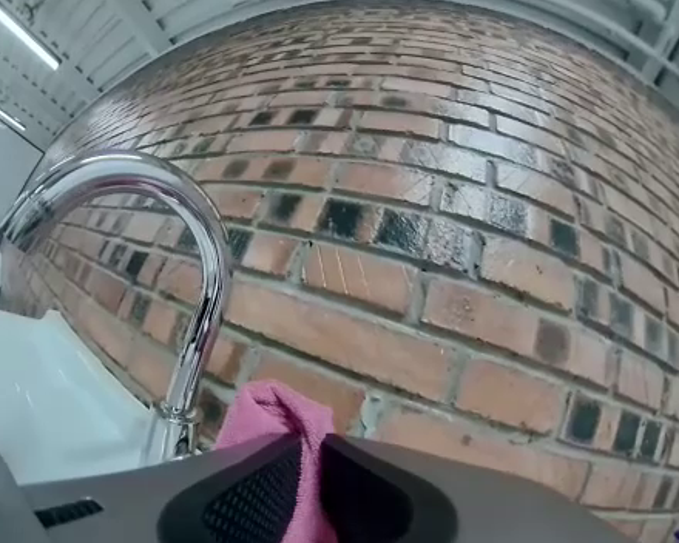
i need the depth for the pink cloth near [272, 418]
About 9.4 cm
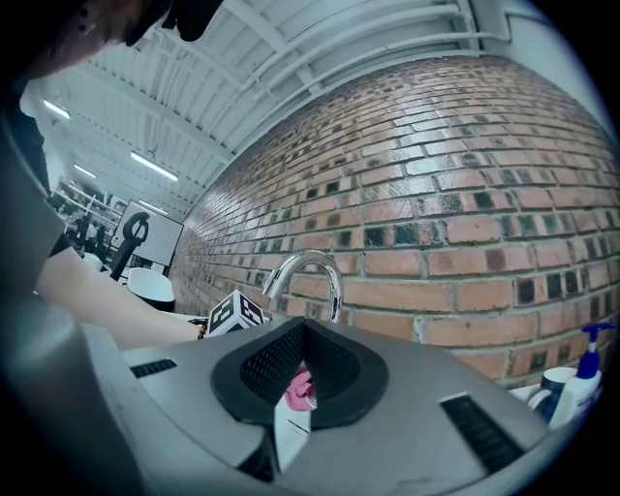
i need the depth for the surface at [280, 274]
About 16.4 cm
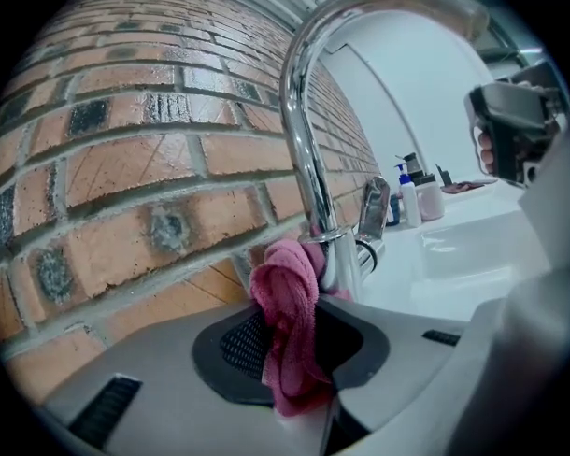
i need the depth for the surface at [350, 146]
About 50.2 cm
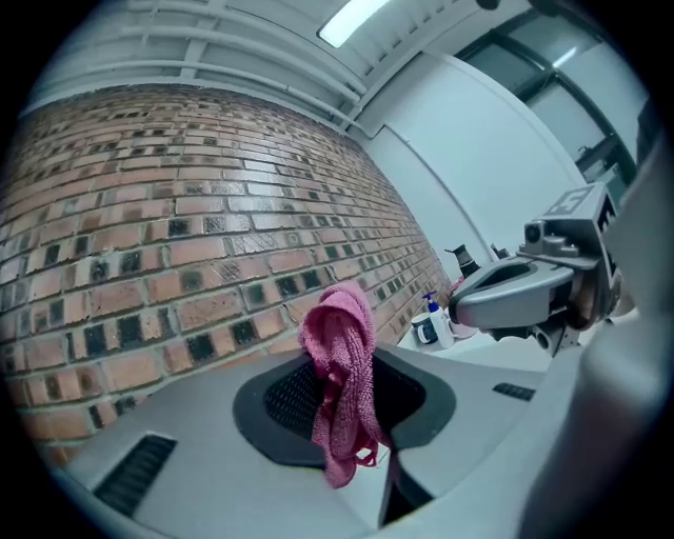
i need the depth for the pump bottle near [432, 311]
About 42.6 cm
